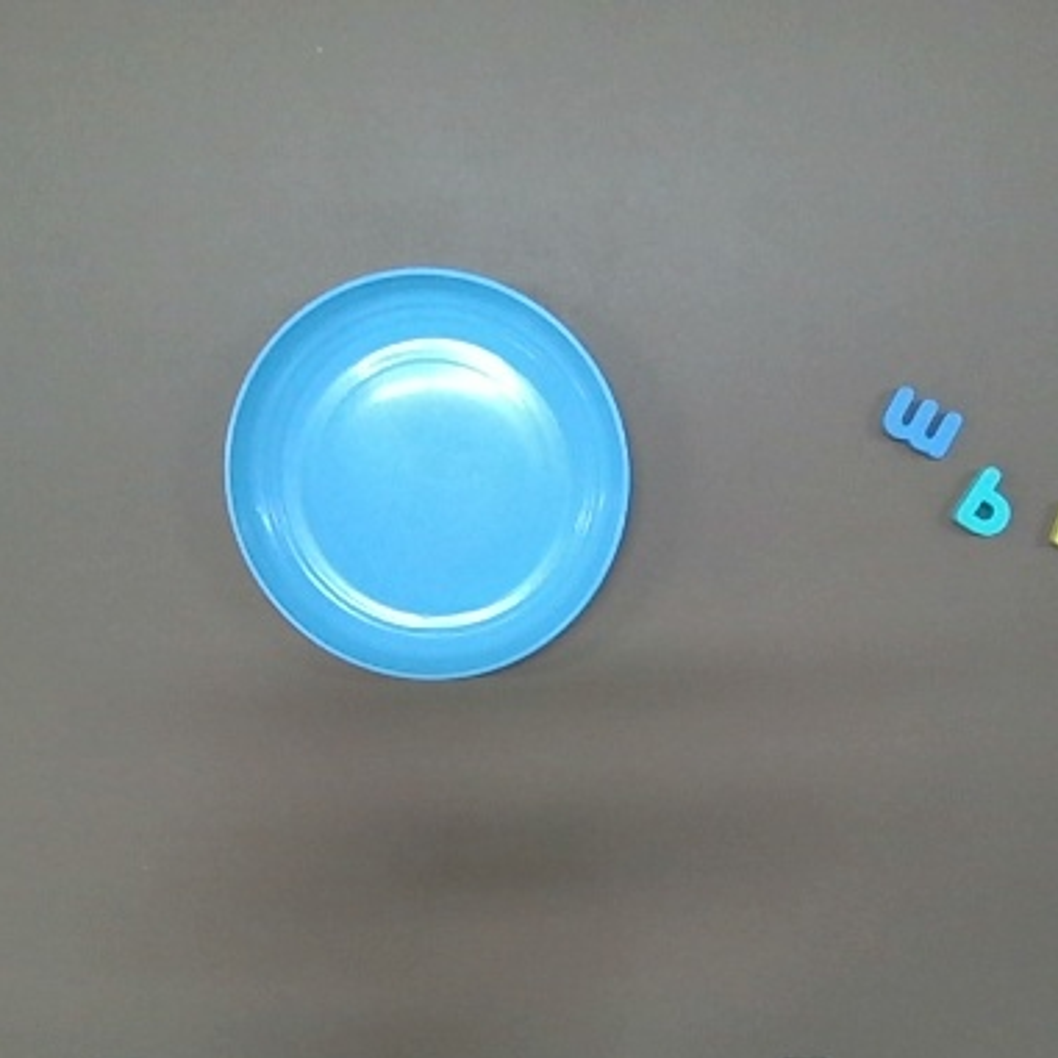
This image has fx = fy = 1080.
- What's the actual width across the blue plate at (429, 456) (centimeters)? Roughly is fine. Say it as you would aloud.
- Twenty centimetres
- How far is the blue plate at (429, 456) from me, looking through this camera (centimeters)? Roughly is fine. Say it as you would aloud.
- Fifty-four centimetres
